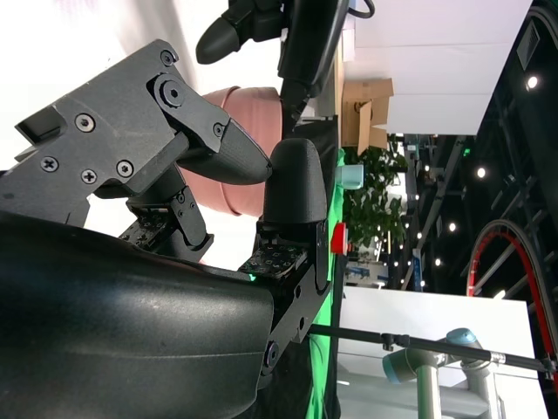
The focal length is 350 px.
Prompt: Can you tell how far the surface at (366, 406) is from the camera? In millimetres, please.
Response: Around 1433 millimetres.

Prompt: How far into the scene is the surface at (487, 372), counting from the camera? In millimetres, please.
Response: Around 1528 millimetres.

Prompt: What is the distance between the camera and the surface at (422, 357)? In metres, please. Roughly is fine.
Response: Around 1.27 metres.

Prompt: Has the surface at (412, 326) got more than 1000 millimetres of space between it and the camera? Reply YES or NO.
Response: YES.

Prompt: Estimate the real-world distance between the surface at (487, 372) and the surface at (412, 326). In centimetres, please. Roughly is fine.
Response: Around 37 centimetres.

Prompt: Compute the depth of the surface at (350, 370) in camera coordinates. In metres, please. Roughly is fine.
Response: Around 1.72 metres.

